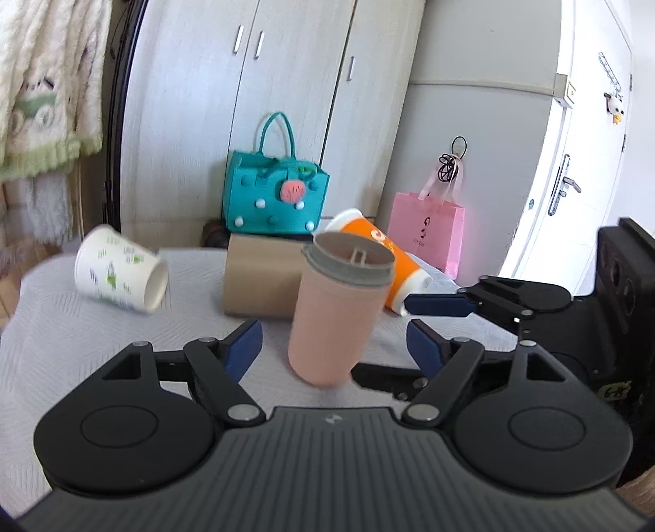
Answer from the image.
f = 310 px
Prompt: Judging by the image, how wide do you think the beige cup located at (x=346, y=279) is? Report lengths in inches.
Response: ~2.3 in.

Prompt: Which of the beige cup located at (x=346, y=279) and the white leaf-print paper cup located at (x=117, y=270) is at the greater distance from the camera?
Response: The white leaf-print paper cup.

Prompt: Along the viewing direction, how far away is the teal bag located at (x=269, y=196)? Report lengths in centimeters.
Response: ~83.6 cm.

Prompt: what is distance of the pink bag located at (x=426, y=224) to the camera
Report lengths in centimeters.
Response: ~104.4 cm.

